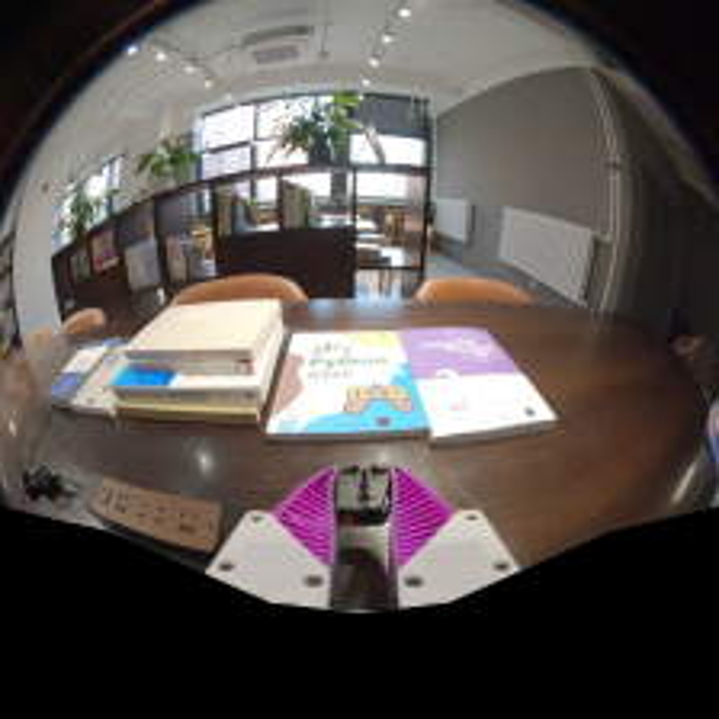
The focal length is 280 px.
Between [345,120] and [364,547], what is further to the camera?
[345,120]

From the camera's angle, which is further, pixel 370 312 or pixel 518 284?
pixel 518 284

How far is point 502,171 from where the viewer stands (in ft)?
9.003

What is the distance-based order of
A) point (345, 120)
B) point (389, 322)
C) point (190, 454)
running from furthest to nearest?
point (345, 120), point (389, 322), point (190, 454)

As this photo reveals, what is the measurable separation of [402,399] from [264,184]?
235.56 inches

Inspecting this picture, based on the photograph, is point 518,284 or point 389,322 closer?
point 389,322

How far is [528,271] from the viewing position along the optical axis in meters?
2.644

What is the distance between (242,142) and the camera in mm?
4198

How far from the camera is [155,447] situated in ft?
0.928

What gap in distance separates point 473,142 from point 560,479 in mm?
4846

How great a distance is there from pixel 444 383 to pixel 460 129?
5.252 meters

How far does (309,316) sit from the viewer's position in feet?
2.032

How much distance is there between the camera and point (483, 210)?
3472 mm

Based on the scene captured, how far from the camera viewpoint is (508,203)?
2829 mm

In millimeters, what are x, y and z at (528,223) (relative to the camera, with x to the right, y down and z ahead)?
(1882, -1521, 2451)

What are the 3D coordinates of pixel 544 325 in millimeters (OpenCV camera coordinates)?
(485, -87, 622)

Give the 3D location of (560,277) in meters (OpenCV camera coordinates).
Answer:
(1.956, -0.793, 2.139)

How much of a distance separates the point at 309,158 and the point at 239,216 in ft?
1.685

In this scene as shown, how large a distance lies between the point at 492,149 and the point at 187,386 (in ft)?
14.415

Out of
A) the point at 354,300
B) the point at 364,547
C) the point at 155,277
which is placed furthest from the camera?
the point at 155,277

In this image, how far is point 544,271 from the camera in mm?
2374

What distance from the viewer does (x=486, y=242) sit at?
360.2cm

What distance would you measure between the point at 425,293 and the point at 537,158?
3007mm
